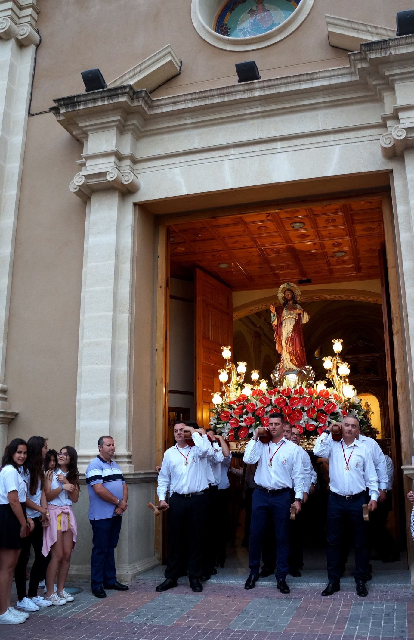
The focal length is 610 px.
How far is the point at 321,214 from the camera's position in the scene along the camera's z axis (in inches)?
412

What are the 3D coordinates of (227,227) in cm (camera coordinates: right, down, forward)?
(37, -165, 1082)

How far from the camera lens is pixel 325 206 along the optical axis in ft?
32.3

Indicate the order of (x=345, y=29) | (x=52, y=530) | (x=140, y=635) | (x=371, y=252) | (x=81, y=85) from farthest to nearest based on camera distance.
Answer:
(x=371, y=252) → (x=81, y=85) → (x=345, y=29) → (x=52, y=530) → (x=140, y=635)

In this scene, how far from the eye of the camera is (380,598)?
590 cm

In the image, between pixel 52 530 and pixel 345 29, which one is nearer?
pixel 52 530

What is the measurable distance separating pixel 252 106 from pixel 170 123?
119 cm

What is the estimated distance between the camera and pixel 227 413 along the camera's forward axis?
28.0 feet

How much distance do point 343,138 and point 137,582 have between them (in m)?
6.08

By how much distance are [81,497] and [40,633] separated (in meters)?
2.46

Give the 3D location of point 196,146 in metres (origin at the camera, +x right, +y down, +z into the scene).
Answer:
(-0.15, -2.42, 8.48)

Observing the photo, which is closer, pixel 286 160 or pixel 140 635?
pixel 140 635

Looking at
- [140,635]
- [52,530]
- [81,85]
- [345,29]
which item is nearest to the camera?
[140,635]

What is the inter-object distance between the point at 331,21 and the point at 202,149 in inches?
93.1

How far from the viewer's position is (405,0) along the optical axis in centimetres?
821

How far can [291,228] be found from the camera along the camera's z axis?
11062 mm

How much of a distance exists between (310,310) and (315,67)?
16.1 m

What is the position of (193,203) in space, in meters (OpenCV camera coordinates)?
(-0.19, -1.68, 8.80)

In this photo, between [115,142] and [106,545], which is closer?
[106,545]

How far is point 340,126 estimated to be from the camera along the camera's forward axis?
7.96 m

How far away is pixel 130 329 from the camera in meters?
8.19

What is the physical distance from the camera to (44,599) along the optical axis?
237 inches

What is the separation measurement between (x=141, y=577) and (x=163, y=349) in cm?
307
